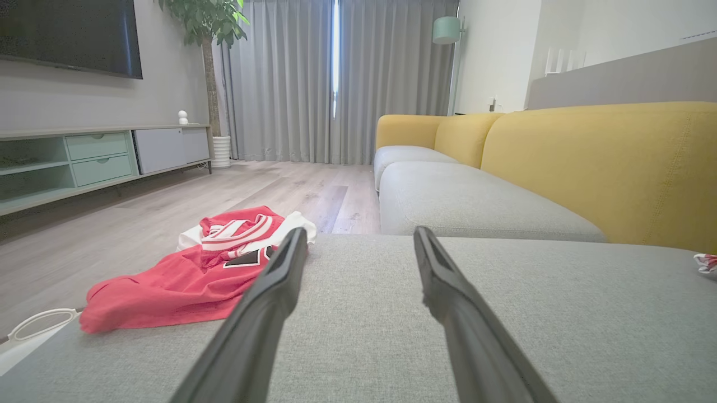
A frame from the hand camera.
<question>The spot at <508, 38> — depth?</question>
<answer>200.5 centimeters from the camera.</answer>
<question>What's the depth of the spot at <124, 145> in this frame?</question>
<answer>About 180.2 centimeters from the camera.</answer>
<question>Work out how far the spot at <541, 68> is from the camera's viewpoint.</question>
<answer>It's 170.2 centimeters away.</answer>
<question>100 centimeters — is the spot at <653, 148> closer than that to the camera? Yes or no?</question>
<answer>yes</answer>
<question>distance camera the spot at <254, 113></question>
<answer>Around 370.3 centimeters.</answer>
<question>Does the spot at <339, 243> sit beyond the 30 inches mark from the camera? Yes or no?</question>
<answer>no</answer>
